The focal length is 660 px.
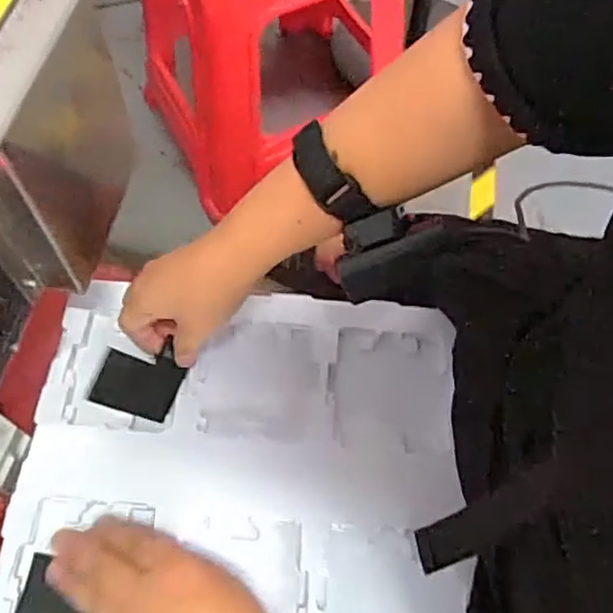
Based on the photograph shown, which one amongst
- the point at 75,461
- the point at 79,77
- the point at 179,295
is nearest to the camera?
the point at 179,295

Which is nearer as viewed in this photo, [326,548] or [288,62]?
[326,548]

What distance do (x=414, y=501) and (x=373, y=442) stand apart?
0.047 m

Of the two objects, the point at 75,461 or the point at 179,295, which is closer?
the point at 179,295

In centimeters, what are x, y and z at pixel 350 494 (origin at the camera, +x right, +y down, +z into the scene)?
(2.9, 12.6, 48.6)

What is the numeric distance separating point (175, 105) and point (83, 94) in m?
0.266

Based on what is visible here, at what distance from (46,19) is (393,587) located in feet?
1.345

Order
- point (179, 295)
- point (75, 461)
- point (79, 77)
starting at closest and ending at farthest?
point (179, 295)
point (75, 461)
point (79, 77)

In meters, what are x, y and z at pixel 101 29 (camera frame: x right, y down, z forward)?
(-0.403, -0.543, 1.208)

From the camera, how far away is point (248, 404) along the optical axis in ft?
1.671

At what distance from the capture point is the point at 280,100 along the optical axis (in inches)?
52.77

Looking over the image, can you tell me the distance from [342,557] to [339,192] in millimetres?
248

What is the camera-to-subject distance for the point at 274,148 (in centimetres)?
105.0

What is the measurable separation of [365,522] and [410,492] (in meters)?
0.037

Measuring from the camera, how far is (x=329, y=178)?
377 mm

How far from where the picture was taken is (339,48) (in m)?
1.329

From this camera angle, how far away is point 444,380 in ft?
1.687

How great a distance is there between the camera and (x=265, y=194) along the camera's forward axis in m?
0.403

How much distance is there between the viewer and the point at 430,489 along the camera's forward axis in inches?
19.02

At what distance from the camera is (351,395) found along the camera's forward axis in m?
0.515

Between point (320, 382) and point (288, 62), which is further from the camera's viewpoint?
point (288, 62)

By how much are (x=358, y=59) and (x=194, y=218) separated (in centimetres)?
48.0

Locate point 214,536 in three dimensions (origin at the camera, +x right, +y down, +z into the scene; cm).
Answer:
(-6.3, 15.1, 47.4)
